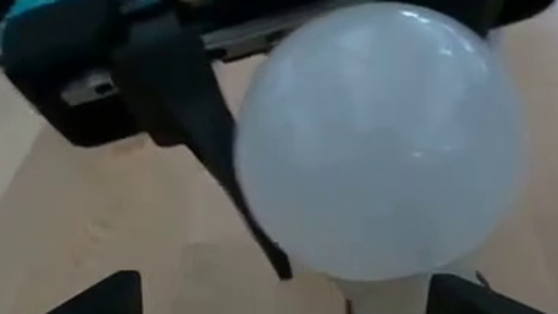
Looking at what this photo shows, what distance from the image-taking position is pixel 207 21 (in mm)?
187

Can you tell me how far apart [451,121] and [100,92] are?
123 mm

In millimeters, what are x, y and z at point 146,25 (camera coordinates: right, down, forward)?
(-40, -40, 172)

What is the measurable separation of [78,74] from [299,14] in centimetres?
7.4

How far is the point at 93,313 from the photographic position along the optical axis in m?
0.08

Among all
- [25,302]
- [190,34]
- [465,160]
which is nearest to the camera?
[465,160]

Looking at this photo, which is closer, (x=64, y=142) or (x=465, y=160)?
(x=465, y=160)

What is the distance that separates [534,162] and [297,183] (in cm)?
24.4

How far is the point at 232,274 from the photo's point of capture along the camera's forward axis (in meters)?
0.28

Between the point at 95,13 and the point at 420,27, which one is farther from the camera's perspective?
the point at 95,13

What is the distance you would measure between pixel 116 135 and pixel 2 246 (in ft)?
0.51

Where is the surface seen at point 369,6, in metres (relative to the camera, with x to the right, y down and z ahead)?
(0.018, -0.030, 0.120)

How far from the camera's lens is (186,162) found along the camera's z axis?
1.171ft

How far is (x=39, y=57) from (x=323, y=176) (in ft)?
0.33

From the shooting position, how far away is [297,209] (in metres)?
0.12

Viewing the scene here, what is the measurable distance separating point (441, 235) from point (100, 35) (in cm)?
11.1

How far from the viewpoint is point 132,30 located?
0.17m

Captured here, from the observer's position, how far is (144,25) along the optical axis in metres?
0.17

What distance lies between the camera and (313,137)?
11.3 cm

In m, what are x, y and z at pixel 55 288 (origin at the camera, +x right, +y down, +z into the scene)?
(-0.117, 0.069, 0.284)

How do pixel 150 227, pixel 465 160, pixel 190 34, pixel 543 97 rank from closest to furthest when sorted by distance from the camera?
pixel 465 160, pixel 190 34, pixel 150 227, pixel 543 97

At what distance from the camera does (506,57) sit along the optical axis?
40.7cm

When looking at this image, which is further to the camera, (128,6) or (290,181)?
(128,6)
